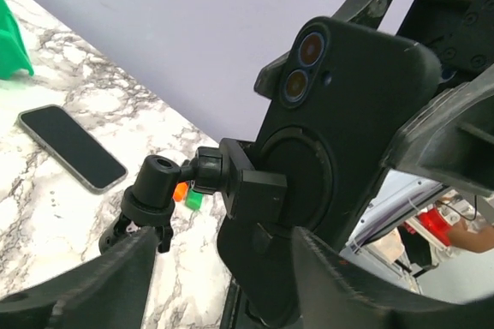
Viewing the camera frame through a mirror by mistake, on which side of the gripper would the phone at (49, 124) seem to be, right or left? -> right
Which is safer from a crop that removes the top part of the photo, the marble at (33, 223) or the phone? -> the marble
Would tapping the marble from the left move it closer to the middle of the image? -> yes
Suppose the planner flips the frame vertically. Which side, right or left, holds the marble? -> left
